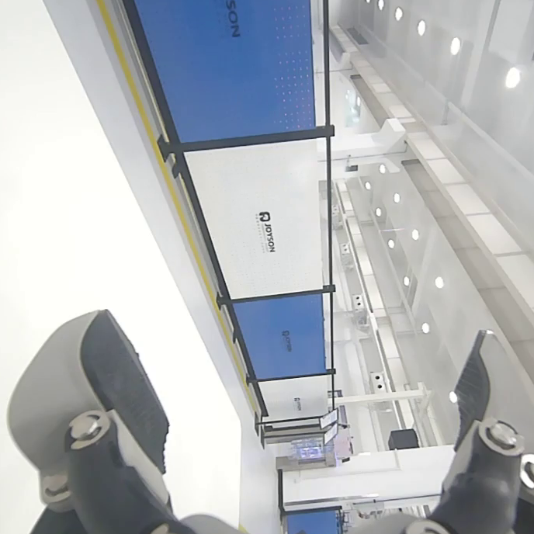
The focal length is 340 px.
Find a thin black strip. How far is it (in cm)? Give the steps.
Location: (317, 133)
Endpoints: (169, 149), (334, 130)
Apparent size = √((334 - 169)² + (149 - 130)²) = 166 px
Real size ≈ 85.9 cm
Depth = focal length · real size / apparent size = 340 · 85.9 / 166 = 175.9 cm
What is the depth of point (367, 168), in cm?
603.0
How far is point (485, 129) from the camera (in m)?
4.80
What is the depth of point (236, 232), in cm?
198.2
